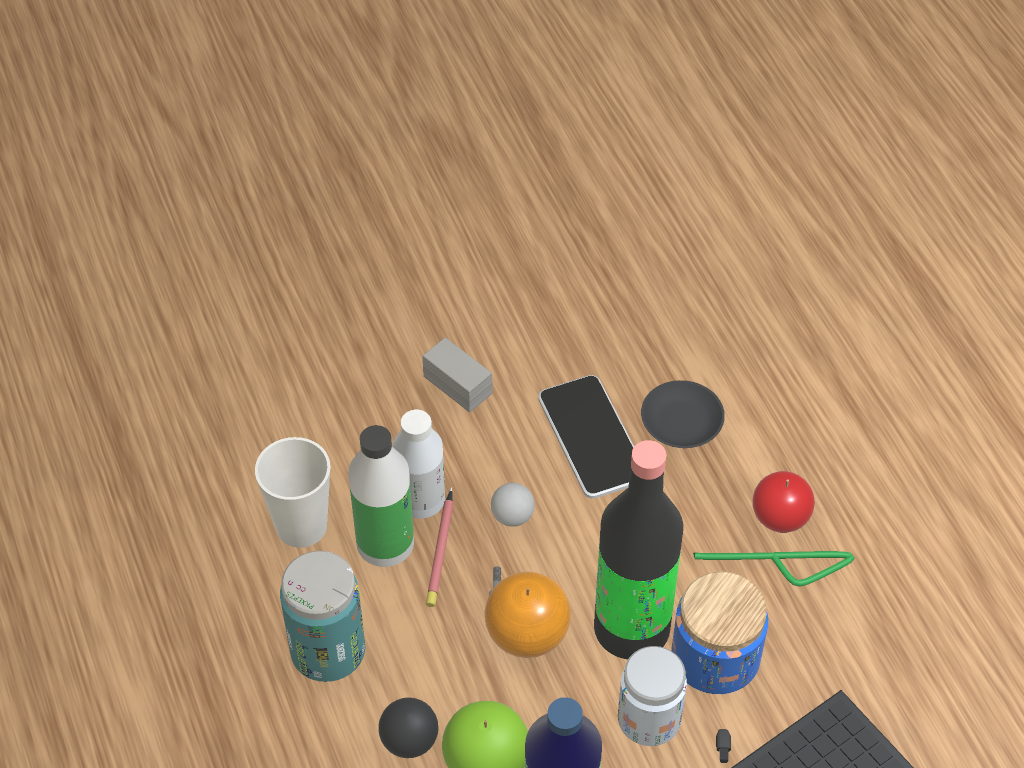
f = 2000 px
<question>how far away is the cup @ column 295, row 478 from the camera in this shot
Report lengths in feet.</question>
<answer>6.7 ft</answer>
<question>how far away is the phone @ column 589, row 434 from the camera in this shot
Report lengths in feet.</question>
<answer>6.9 ft</answer>
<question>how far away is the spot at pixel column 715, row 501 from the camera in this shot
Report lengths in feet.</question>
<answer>6.8 ft</answer>
